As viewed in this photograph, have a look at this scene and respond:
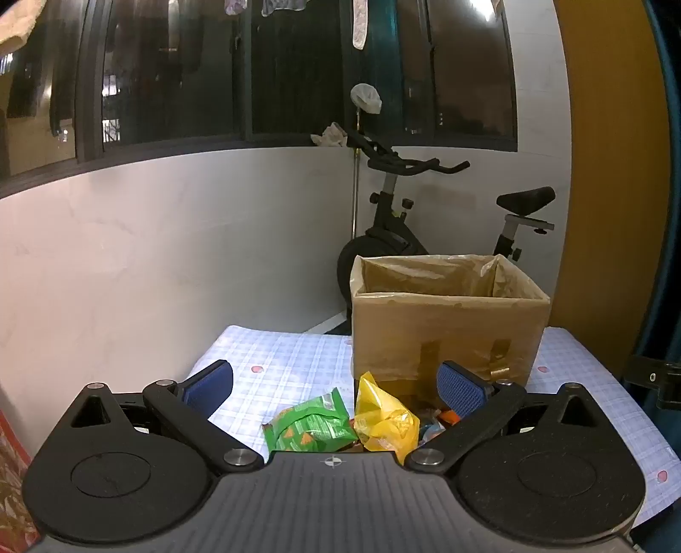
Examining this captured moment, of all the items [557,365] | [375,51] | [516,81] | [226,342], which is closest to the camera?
[557,365]

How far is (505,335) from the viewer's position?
1.362 feet

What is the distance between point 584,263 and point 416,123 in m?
1.333

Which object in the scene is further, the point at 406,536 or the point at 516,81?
the point at 516,81

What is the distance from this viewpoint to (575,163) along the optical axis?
617 mm

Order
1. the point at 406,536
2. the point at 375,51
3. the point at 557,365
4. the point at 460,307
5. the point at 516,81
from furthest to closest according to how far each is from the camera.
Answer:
the point at 375,51 → the point at 516,81 → the point at 557,365 → the point at 460,307 → the point at 406,536

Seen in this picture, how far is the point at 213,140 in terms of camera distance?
48.78 inches

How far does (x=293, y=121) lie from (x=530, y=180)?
1245mm

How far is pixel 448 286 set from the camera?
0.592 m

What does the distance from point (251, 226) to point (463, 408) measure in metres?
1.375

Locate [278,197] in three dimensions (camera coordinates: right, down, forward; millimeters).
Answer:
(-276, -451, 1453)

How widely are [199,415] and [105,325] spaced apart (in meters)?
1.191

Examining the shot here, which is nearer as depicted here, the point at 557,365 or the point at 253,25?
the point at 557,365

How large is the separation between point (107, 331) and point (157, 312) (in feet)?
0.729

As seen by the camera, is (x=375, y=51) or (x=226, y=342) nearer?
(x=226, y=342)

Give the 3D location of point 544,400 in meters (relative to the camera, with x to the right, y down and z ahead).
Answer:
(0.065, 0.034, 0.080)

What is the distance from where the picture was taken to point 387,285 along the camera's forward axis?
0.608m

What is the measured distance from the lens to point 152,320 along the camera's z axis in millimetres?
1092

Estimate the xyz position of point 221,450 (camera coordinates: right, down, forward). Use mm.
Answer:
(-26, 36, 62)

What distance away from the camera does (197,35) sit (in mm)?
1033

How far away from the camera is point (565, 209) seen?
1125 mm

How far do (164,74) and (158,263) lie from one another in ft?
2.800

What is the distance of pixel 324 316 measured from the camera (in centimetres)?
185.0
